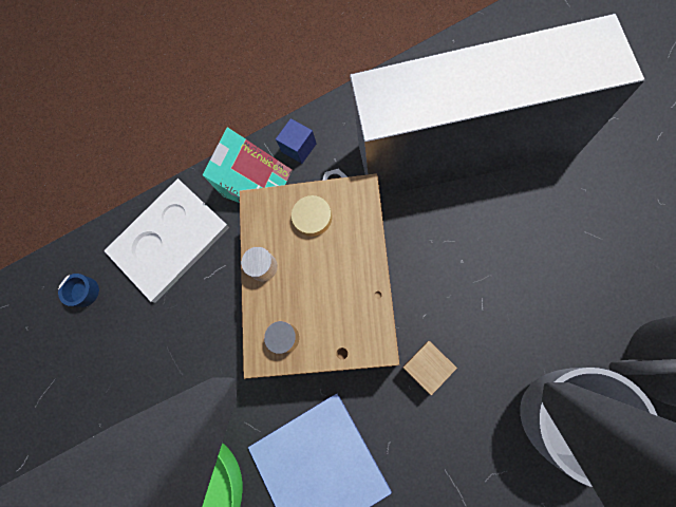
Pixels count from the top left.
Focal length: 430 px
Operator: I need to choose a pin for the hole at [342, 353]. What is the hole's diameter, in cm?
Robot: 1
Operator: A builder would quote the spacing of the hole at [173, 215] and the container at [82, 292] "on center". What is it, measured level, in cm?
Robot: 13
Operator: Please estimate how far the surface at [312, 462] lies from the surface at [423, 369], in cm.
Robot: 14
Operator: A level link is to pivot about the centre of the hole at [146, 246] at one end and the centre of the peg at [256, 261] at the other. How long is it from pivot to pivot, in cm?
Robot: 16
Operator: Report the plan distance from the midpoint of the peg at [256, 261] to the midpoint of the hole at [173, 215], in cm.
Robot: 15
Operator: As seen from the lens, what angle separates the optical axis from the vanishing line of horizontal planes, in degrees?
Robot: 74
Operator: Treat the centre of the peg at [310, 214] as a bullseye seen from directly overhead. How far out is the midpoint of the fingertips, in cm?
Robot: 15
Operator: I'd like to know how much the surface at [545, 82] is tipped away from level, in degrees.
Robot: 0
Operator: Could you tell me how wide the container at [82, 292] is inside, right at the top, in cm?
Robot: 3
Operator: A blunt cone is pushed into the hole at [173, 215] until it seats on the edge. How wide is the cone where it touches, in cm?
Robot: 3
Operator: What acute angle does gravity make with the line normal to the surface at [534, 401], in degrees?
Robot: 89
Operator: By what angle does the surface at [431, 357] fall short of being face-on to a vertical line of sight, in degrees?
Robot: 0
